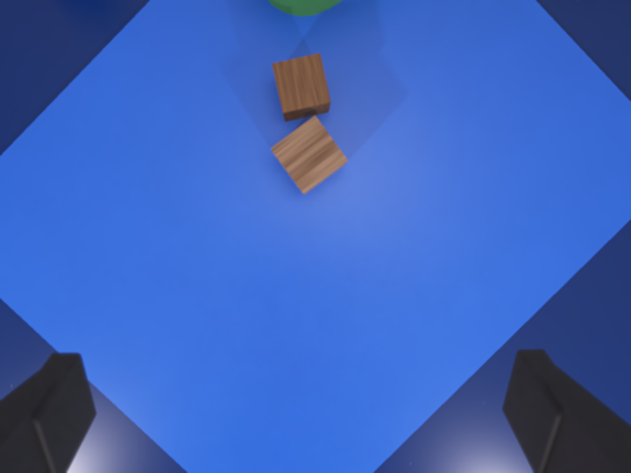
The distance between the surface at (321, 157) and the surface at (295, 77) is 53 mm.
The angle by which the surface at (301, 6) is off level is 90°.
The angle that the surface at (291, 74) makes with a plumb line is 90°.
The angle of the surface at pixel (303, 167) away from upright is 90°.
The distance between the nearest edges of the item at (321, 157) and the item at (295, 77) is 6 mm.
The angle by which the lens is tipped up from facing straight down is 3°.
